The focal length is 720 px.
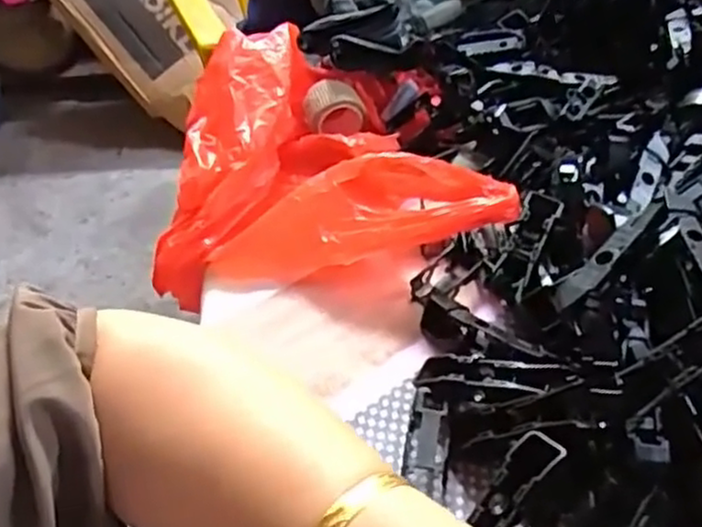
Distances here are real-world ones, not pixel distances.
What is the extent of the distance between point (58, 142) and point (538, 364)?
2.061 metres

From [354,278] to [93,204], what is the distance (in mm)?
1714

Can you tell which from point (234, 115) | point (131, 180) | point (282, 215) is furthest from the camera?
point (131, 180)

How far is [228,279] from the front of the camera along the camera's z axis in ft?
1.271

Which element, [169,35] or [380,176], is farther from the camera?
[169,35]

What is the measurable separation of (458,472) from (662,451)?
0.259 feet

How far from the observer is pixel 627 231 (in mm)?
287

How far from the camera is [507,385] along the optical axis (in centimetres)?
29.5

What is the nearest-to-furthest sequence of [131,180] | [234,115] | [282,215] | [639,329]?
[639,329] → [282,215] → [234,115] → [131,180]

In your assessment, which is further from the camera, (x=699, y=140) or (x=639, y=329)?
(x=699, y=140)

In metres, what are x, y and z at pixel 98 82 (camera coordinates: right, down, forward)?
(-0.791, -0.568, 2.248)

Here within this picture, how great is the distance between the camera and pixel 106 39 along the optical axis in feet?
6.463

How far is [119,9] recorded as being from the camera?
1.971 metres

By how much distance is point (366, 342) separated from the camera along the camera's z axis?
342 millimetres

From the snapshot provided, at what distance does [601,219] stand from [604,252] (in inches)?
1.10

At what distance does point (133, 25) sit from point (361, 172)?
1.799 m

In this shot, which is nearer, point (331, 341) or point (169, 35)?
point (331, 341)

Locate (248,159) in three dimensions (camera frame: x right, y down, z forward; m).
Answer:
(-0.059, -0.059, 0.410)

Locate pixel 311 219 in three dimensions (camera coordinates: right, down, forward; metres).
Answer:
(-0.021, -0.023, 0.375)

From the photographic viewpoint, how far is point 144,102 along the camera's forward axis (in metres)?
2.006

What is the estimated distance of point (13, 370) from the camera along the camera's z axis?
0.818 feet

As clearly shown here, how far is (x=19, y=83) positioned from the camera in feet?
7.502
